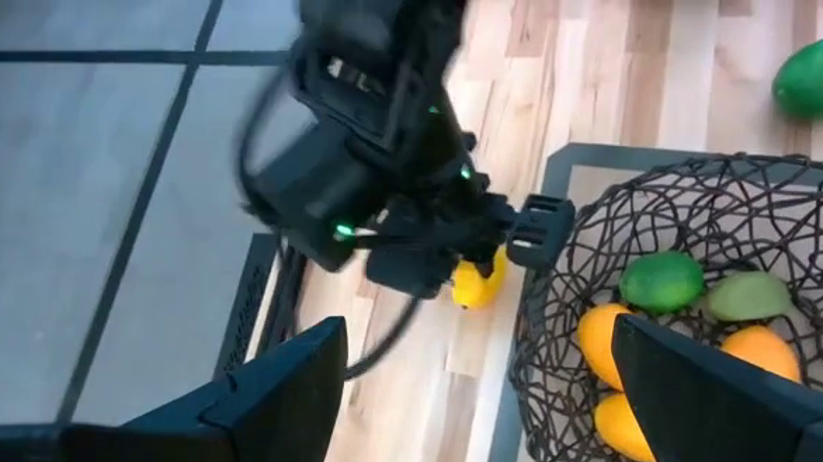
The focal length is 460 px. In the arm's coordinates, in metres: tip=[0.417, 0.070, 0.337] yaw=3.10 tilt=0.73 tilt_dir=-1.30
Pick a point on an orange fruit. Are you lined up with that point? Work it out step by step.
Orange fruit: pixel (753, 344)
Where the gripper would land, going straight down: (548, 395)
Offset right in the image ~ 0.157 m
Offset up in the image ~ 0.033 m
Image right, in the arm's axes = (cos(yaw), sin(yaw)) = (cos(3.10), sin(3.10)) = (-0.999, 0.042)
Image up, in the arm's axes = (-sin(yaw), cos(yaw)) = (-0.042, -0.999)
Move = offset right * image right + offset up * image up = 0.157 * (-0.999, 0.042) + 0.033 * (-0.042, -0.999) = (-0.158, -0.026) m
Goal = tip + move = (0.417, 0.070) + (-0.158, -0.026) = (0.259, 0.044) m
Length of the move = sqrt((-0.158)**2 + (-0.026)**2) = 0.160 m
Lined up (within 0.02 m)? 0.160 >= 0.02, so no
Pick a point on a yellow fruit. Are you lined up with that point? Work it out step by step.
Yellow fruit: pixel (597, 322)
Where the gripper would land, going straight down: (548, 395)
Offset right in the image ~ 0.046 m
Offset up in the image ~ 0.055 m
Image right, in the arm's axes = (cos(yaw), sin(yaw)) = (cos(3.10), sin(3.10)) = (-0.999, 0.042)
Image up, in the arm's axes = (-sin(yaw), cos(yaw)) = (-0.042, -0.999)
Move = offset right * image right + offset up * image up = 0.046 * (-0.999, 0.042) + 0.055 * (-0.042, -0.999) = (-0.048, -0.053) m
Goal = tip + move = (0.417, 0.070) + (-0.048, -0.053) = (0.369, 0.017) m
Length of the move = sqrt((-0.048)**2 + (-0.053)**2) = 0.072 m
Lined up (within 0.02 m)? 0.072 >= 0.02, so no
